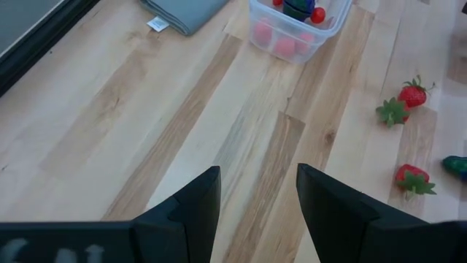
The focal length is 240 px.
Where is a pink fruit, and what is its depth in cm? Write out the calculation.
Pixel: (284, 47)
Edge pixels: (276, 44), (294, 50)
Apparent size = √((294 − 276)² + (50 − 44)²) = 19 px
True size ≈ 2.6 cm
Depth = focal length × true size / apparent size = 240 × 2.6 / 19 = 32.8 cm
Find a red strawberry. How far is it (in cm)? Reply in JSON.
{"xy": [412, 95], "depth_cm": 32.9}
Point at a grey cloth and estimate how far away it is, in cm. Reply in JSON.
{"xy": [187, 14], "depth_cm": 34.6}
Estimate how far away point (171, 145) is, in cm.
29.1
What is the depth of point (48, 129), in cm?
28.0
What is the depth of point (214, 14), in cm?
37.1
